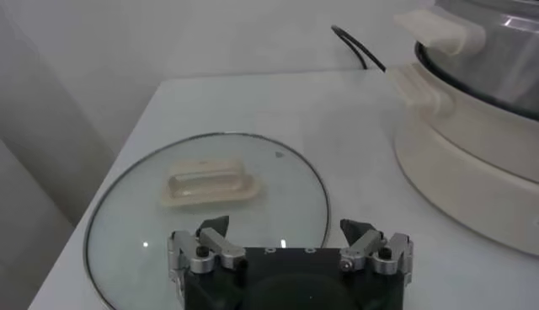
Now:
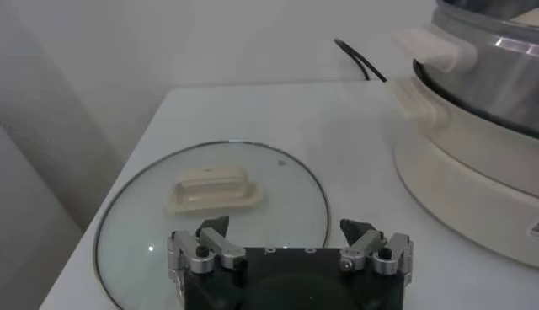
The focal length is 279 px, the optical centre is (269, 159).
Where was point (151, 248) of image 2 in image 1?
[145, 244]
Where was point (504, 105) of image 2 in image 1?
[513, 90]
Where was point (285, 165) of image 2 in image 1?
[282, 157]
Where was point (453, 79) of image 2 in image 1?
[458, 63]
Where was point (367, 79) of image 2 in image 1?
[366, 68]
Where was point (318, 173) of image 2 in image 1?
[317, 165]
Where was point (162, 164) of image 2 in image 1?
[155, 158]
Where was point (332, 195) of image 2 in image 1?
[331, 186]
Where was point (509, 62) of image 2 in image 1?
[520, 44]
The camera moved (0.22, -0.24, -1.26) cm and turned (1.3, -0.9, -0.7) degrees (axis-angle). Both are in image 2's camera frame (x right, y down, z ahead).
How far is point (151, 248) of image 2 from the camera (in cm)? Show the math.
Same point in image 1: (145, 244)
Lens distortion: small
Without the rotation = (145, 244) rotated by (-1.3, 0.9, 0.7) degrees = (148, 249)
Shift in x = 148 - 151 = -3 px, too small to triangulate
Depth by eye ~ 30.7 cm
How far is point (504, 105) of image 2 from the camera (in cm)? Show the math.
Same point in image 1: (513, 90)
Lens distortion: small
Without the rotation = (513, 90) rotated by (-1.3, 0.9, 0.7) degrees = (520, 99)
Shift in x = 520 - 504 = 16 px
Pixels from centre = 520 - 269 = 251 px
Depth = (focal length * move right - pixels from centre * move ahead) / shift = (279 * 0.22 - 251 * (-1.26)) / 16 = (61.38 - (-316.26)) / 16 = 377.64 / 16 = 23.6 cm
